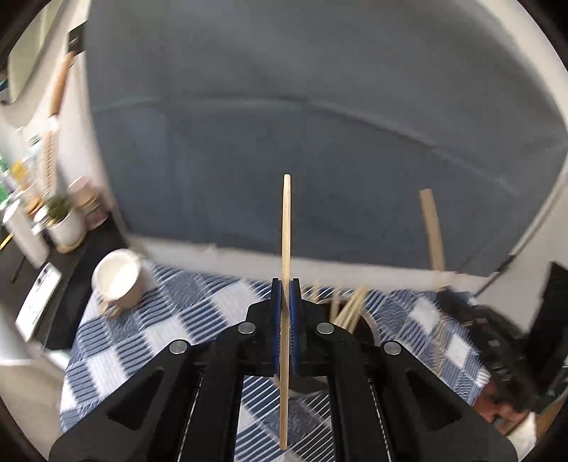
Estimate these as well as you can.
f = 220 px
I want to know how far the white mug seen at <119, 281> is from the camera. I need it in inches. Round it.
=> 11 inches
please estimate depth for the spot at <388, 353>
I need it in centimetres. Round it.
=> 6 centimetres
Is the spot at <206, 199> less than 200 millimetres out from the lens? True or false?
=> false
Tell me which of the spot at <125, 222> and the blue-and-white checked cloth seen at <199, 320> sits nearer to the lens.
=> the blue-and-white checked cloth seen at <199, 320>
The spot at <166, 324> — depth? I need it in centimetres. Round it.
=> 32 centimetres
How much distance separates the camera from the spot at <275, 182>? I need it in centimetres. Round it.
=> 33 centimetres
